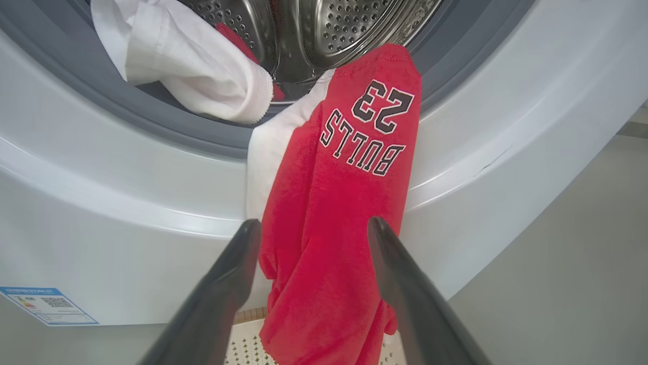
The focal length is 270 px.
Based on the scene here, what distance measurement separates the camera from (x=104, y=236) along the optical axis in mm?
225

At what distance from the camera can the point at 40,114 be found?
169mm

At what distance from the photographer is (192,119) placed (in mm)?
197

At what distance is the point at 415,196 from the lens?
25.0 centimetres

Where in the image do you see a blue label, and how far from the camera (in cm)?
(44, 305), 29.1 cm

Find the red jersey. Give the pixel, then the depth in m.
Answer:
[335,210], 0.208 m

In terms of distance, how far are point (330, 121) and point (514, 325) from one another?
0.519 metres

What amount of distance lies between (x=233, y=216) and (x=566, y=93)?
284 mm

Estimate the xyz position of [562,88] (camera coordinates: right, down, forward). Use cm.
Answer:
(17.2, -6.8, 19.8)

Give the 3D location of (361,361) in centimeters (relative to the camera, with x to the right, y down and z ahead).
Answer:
(3.5, 17.0, 24.3)

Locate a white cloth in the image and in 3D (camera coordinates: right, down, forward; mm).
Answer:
(182, 51), at (-87, -80, 165)

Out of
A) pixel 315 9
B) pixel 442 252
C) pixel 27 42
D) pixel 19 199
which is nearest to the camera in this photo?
pixel 27 42

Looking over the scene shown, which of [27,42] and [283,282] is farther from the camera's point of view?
[283,282]

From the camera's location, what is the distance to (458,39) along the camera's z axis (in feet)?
0.579

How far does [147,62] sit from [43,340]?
461mm

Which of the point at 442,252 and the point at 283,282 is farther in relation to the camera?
the point at 442,252

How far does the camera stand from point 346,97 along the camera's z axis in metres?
0.198

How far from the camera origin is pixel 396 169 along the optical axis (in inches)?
7.77

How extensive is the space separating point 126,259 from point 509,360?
1.855 ft

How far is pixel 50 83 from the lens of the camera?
16.0 cm
